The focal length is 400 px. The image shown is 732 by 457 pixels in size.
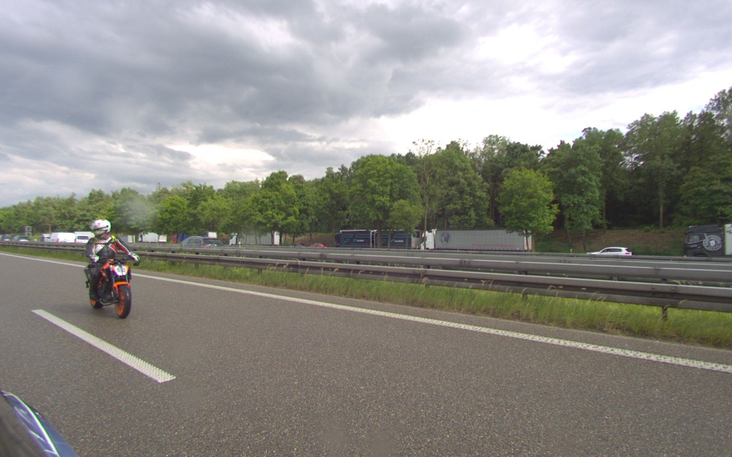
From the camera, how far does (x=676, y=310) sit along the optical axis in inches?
219

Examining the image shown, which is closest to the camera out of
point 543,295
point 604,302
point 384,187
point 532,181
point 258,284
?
point 604,302

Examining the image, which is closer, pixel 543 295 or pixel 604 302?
pixel 604 302

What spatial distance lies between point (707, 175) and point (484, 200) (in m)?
26.5

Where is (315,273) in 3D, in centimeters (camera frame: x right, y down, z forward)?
(-128, 110, 1019)

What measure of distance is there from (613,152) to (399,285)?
71753mm

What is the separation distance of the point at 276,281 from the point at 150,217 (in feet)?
258

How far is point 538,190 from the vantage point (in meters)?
36.6

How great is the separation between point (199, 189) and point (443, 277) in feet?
249

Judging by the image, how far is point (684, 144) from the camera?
62.8 meters

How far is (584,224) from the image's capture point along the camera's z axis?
2187 inches

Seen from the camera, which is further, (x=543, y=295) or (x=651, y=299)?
(x=543, y=295)

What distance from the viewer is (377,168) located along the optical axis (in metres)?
46.8

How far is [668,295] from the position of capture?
18.5ft

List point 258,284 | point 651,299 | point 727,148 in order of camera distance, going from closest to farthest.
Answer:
point 651,299
point 258,284
point 727,148

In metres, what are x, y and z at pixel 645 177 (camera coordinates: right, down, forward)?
(47.59, -8.38, 69.35)

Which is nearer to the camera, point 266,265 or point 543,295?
point 543,295

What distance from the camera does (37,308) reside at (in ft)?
26.0

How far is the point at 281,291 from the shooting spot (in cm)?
1035

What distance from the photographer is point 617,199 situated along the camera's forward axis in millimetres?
70891

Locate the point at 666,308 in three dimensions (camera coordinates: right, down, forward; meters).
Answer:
(4.82, 1.25, 6.57)

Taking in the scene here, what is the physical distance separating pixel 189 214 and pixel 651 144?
76.3 m

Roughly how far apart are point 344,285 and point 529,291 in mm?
4091
